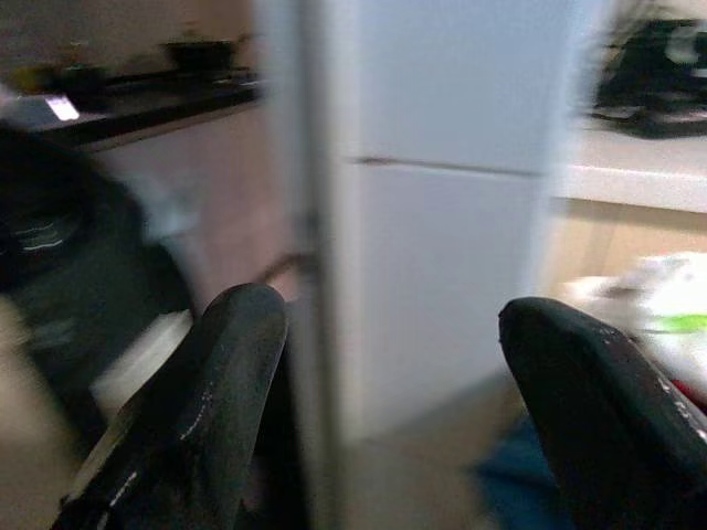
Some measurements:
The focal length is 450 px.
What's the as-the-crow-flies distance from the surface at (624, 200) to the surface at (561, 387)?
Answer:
Straight line: 45.4 centimetres.
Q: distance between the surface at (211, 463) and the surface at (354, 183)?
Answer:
Roughly 24.3 centimetres in a straight line.
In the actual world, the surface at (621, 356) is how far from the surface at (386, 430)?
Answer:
They're about 35.4 centimetres apart.
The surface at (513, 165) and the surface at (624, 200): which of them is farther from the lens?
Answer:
Looks like the surface at (624, 200).
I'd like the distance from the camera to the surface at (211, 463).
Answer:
The surface at (211, 463) sits about 6.2 centimetres away.
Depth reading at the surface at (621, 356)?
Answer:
Roughly 6.9 centimetres.
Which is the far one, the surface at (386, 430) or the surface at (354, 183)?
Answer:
The surface at (386, 430) is the more distant one.
